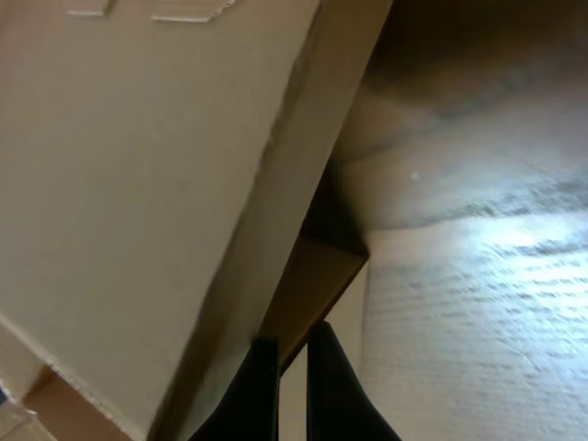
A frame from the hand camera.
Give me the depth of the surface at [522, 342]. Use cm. I'd estimate 14.0 cm.
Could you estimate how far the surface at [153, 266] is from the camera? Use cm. The surface at [153, 266] sits about 8.7 cm away.
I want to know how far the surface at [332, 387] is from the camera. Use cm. Looks like 6.5 cm.
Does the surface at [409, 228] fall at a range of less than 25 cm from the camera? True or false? true
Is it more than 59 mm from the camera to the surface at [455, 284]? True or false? true
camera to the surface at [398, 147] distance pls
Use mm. 130 mm.
